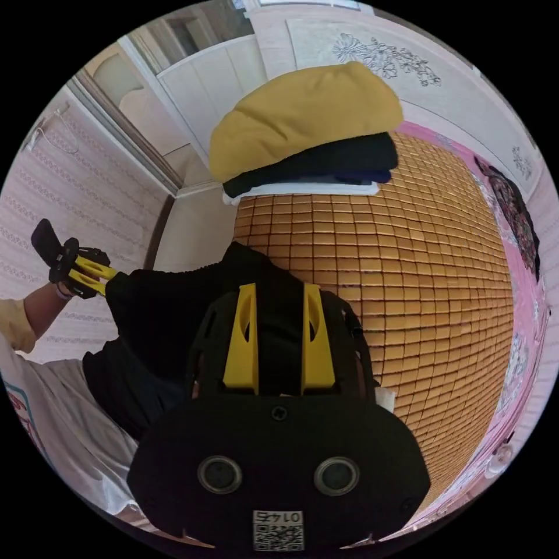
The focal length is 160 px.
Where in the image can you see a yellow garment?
(303, 110)

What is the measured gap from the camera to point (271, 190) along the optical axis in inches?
9.54

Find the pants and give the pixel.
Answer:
(157,308)

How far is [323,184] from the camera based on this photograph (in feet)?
0.74
